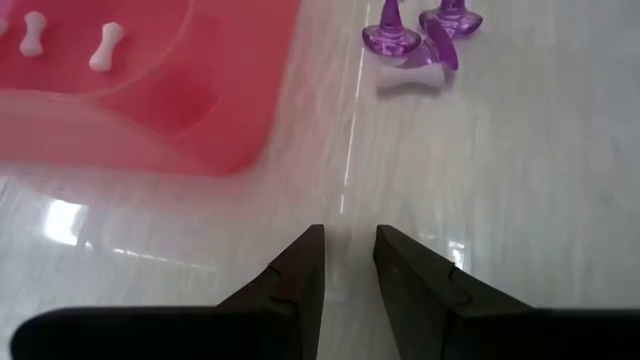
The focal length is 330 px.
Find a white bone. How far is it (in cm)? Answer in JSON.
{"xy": [101, 61], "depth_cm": 12.9}
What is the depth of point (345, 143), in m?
0.107
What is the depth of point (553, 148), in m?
0.096
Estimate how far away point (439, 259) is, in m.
0.079
